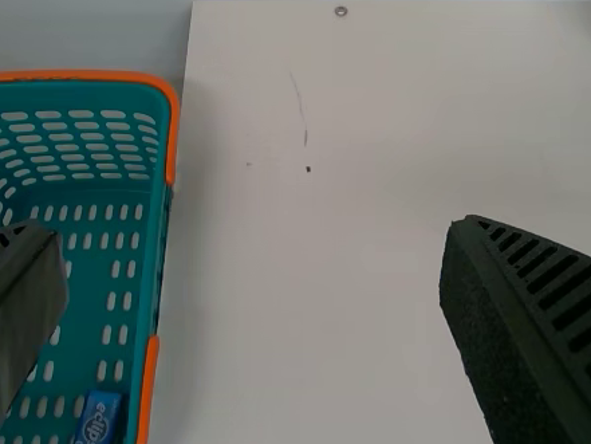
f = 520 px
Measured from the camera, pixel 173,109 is 45.0 centimeters away.
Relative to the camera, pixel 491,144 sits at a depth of 51.3 centimeters.
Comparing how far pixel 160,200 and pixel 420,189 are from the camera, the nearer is pixel 160,200.
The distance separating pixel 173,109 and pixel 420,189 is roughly 23.7 centimeters.
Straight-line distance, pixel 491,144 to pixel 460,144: 3.1 centimeters.
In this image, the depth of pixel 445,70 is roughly 55.0 centimeters.
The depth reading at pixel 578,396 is 7.3 centimeters.
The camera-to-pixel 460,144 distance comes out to 51.2 centimeters.
